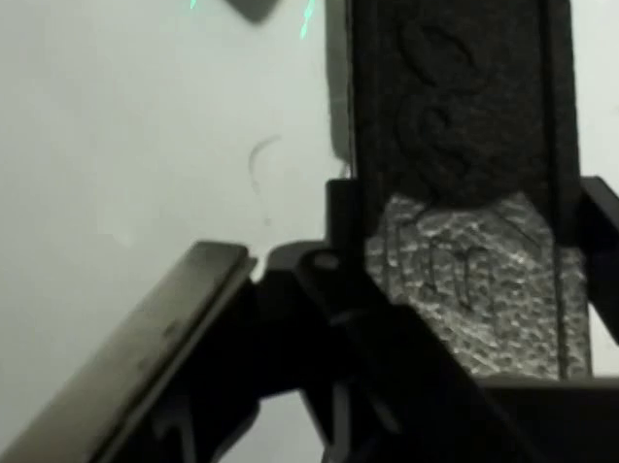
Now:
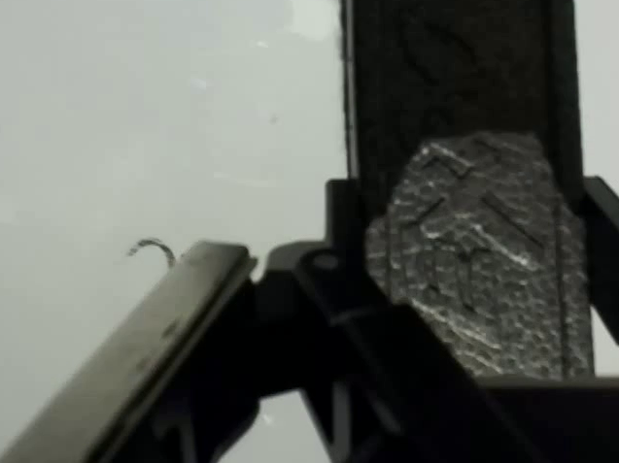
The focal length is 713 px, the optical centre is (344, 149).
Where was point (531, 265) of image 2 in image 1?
moved
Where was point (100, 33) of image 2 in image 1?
hidden
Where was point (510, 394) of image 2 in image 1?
on the gripper
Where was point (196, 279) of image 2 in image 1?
on the gripper
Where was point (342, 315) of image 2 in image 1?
on the gripper
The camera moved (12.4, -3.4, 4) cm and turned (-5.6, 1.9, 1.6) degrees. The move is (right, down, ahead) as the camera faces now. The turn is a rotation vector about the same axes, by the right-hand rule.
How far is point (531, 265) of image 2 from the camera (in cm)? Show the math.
Match in image 1: it moved, so can't triangulate
Depth ≈ 14.6 cm
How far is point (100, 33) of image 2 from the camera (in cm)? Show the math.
Match in image 1: hidden, so can't triangulate
Depth ≈ 23.1 cm
